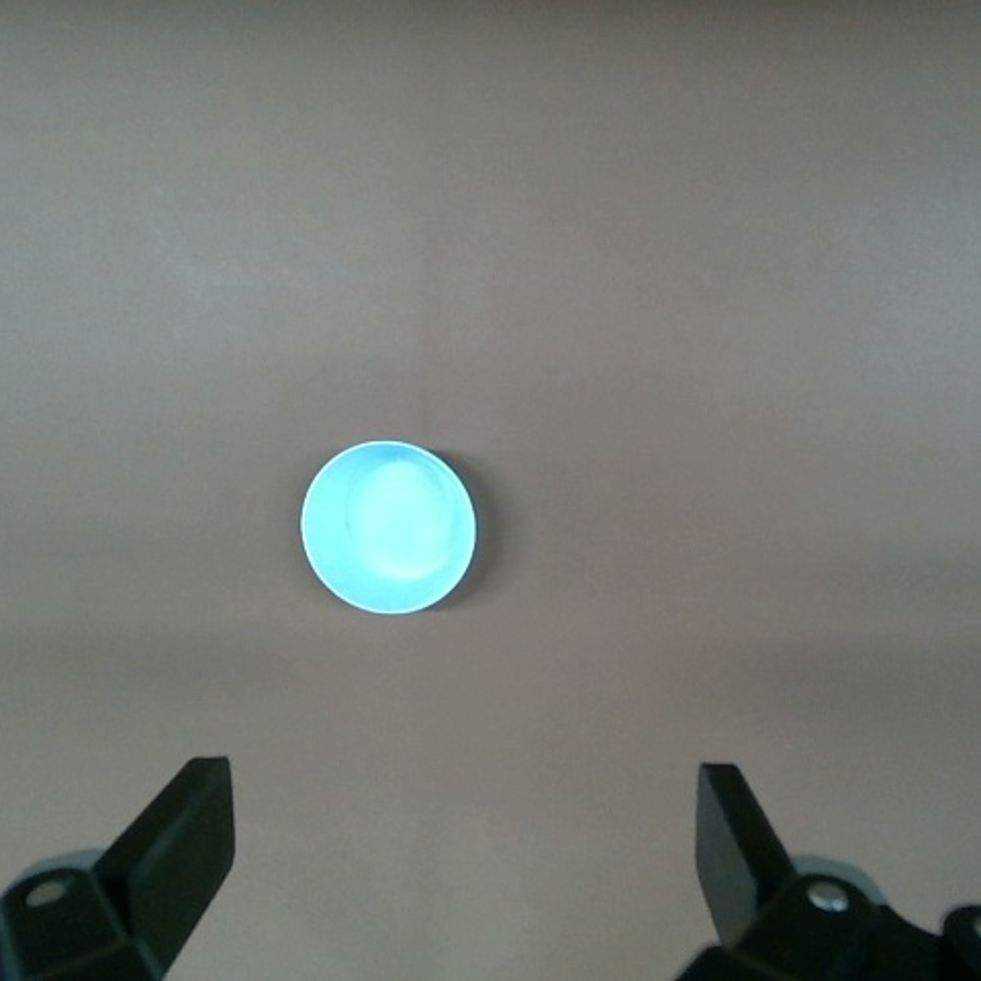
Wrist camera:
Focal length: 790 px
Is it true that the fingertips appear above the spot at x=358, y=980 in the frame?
Yes.
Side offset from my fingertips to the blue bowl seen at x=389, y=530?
0.083 meters left.
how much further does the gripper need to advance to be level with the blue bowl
0.411 meters.
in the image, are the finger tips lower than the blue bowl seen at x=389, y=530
Yes.
